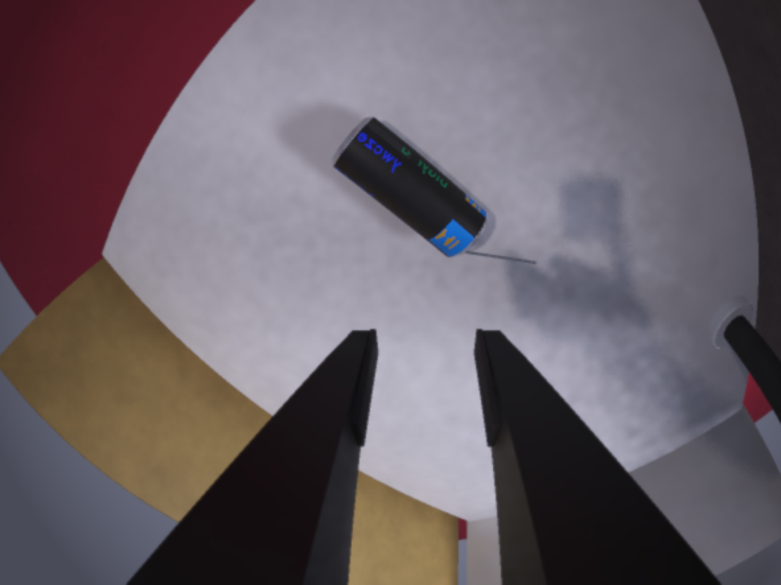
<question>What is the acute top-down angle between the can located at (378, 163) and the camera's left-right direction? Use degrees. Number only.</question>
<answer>38</answer>
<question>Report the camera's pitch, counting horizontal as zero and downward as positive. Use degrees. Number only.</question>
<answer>54</answer>
